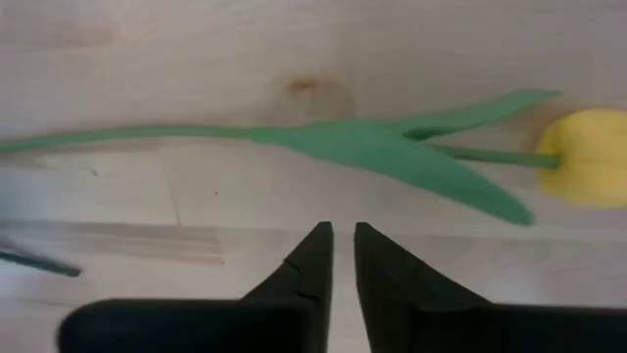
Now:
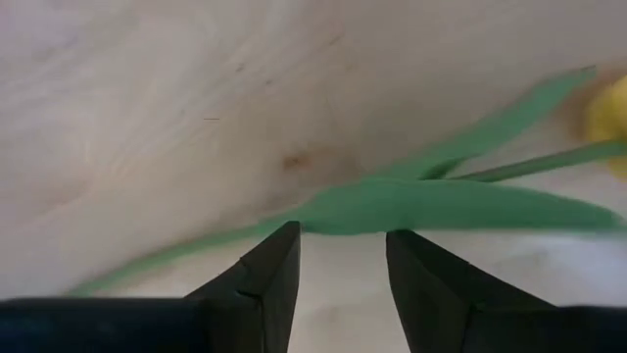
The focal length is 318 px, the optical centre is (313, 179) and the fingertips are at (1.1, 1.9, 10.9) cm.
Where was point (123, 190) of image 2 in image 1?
[141, 56]
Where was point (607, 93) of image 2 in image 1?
[564, 119]
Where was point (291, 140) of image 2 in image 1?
[306, 63]
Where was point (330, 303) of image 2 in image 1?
[283, 225]
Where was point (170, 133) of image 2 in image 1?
[203, 19]
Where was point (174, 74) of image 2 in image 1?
out of view
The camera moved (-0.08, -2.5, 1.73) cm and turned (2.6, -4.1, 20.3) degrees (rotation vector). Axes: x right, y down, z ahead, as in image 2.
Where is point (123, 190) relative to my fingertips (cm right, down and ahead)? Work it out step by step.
Same point in image 1: (141, 56)
Lens distortion: small
With the camera's turn undone = (141, 56) rotated by (-2.6, 4.1, -20.3) degrees = (143, 136)
Disparity in y = 136 - 190 = -54 px
Pixels from centre = 136 - 179 = -43 px
Depth = (focal length * move down - pixels from centre * move ahead) / disparity = (318 * (-2.5) - (-43) * 1.73) / (-54) = (-795 - (-74.39)) / (-54) = -720.61 / (-54) = 13.3 cm
Right of the camera = (x - centre x) * depth / focal length = (123 - 313) * 13.3 / 318 = -7.9 cm
Down from the camera = (y - centre y) * depth / focal length = (190 - 179) * 13.3 / 318 = 0.5 cm
From the fingertips = (right, down, depth) - fingertips = (-7.9, 0.5, 13.3) - (1.1, 1.9, 10.9) = (-9.0, -1.4, 2.4) cm
Would closing now pinch that exact spot? no
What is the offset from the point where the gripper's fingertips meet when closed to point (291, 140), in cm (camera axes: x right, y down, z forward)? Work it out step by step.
Same point in image 1: (306, 63)
Lens distortion: small
With the camera's turn undone = (306, 63) rotated by (-2.6, 4.1, -20.3) degrees = (292, 85)
Disparity in y = 85 - 140 = -55 px
Pixels from centre = 85 - 179 = -94 px
Depth = (focal length * move down - pixels from centre * move ahead) / disparity = (318 * (-2.5) - (-94) * 1.73) / (-55) = (-795 - (-162.62)) / (-55) = -632.38 / (-55) = 11.5 cm
Right of the camera = (x - centre x) * depth / focal length = (291 - 313) * 11.5 / 318 = -0.8 cm
Down from the camera = (y - centre y) * depth / focal length = (140 - 179) * 11.5 / 318 = -1.4 cm
From the fingertips = (right, down, depth) - fingertips = (-0.8, -1.4, 11.5) - (1.1, 1.9, 10.9) = (-1.9, -3.3, 0.6) cm
Would closing now pinch that exact spot? no
